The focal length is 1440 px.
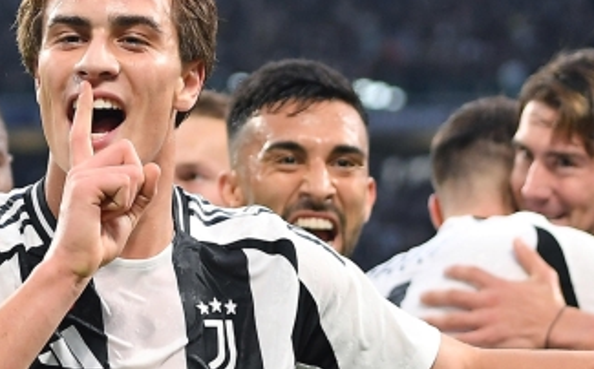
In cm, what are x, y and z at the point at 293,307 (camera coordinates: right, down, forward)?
(-1, 25, 293)

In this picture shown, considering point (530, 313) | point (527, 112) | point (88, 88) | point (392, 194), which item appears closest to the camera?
point (88, 88)

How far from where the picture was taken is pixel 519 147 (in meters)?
4.72

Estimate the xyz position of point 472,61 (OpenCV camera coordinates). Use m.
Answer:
(2.76, -1.94, 22.68)

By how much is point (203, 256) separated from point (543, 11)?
21076mm

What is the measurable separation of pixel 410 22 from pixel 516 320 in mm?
20591

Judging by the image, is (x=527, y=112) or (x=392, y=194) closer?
(x=527, y=112)

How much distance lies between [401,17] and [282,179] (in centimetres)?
2016

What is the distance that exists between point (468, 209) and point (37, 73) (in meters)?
2.28

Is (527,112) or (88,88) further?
(527,112)

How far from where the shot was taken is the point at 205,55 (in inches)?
119

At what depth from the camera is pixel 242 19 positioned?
2443 centimetres

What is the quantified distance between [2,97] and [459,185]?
17.7m

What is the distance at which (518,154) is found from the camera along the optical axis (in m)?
4.75

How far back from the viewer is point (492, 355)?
10.0ft

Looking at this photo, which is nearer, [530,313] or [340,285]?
[340,285]

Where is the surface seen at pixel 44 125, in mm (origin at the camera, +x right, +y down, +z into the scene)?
(-470, -110, 2738)

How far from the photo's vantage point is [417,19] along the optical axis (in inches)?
950

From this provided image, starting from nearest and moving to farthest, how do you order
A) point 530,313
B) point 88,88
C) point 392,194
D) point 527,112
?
point 88,88 → point 530,313 → point 527,112 → point 392,194

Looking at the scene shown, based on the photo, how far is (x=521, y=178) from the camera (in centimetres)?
472

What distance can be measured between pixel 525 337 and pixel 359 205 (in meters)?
0.83

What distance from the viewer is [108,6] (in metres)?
2.81

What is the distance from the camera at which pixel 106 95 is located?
2.74m
